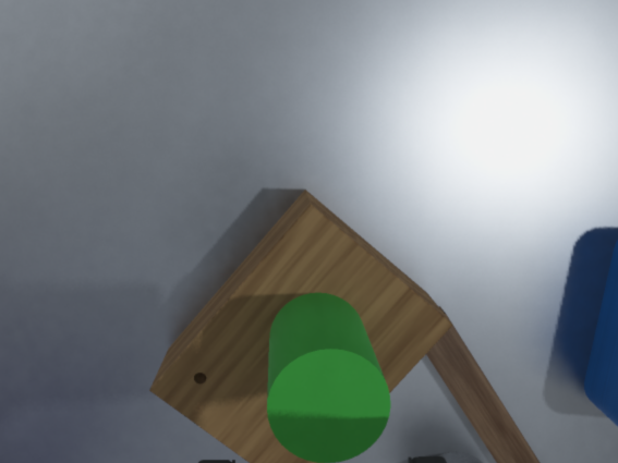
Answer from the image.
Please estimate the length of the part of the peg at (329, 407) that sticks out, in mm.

58

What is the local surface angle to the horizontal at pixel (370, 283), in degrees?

0

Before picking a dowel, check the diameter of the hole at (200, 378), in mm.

5

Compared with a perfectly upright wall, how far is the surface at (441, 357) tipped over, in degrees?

90

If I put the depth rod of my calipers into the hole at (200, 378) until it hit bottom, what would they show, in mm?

6

